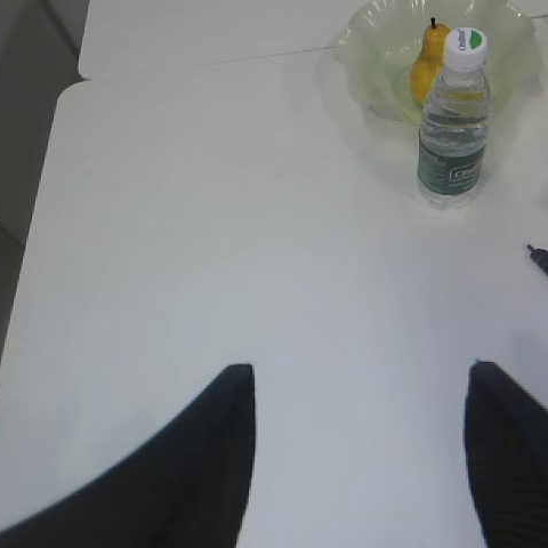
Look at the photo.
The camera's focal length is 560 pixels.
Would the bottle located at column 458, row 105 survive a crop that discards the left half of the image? yes
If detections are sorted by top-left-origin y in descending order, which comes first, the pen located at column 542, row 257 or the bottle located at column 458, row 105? the pen
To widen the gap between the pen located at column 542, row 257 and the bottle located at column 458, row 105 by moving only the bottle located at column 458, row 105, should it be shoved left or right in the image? left
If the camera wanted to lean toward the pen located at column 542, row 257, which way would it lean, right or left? right
